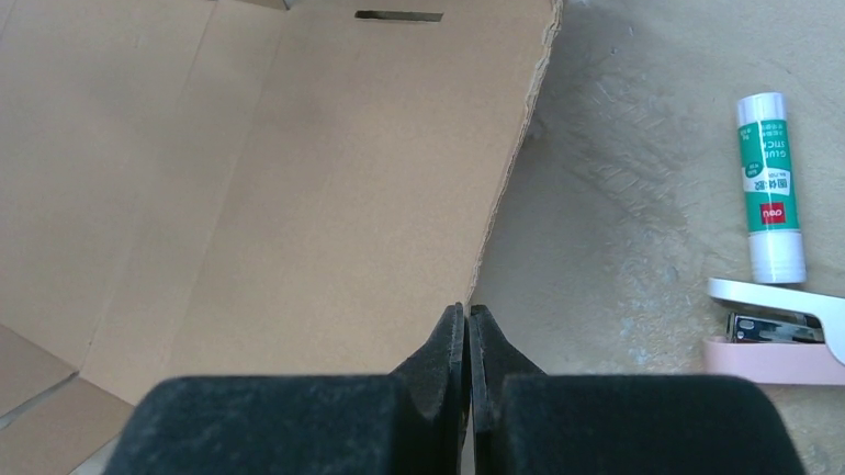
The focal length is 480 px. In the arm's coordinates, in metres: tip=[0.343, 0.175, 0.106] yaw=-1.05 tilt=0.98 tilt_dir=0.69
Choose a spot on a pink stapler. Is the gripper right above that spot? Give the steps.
Pink stapler: at (812, 332)
Where the gripper would land: (514, 297)
Offset right in the picture: about 0.122 m
Offset up in the picture: about -0.014 m
Picture right, in the arm's axes = (cos(yaw), sin(yaw)) = (cos(-1.05), sin(-1.05)) = (0.498, -0.867)
Picture up, in the arm's axes = (-sin(yaw), cos(yaw)) = (0.867, 0.498)
Move = offset right * picture right + offset up * picture up = 0.122 * (0.498, -0.867) + (-0.014) * (0.867, 0.498) = (0.049, -0.113) m
Target = tip + move = (0.343, 0.175) + (0.049, -0.113) = (0.392, 0.062) m
Length of the move = sqrt(0.049^2 + (-0.113)^2) = 0.123 m
Lined up (within 0.02 m)? 0.123 >= 0.02, so no
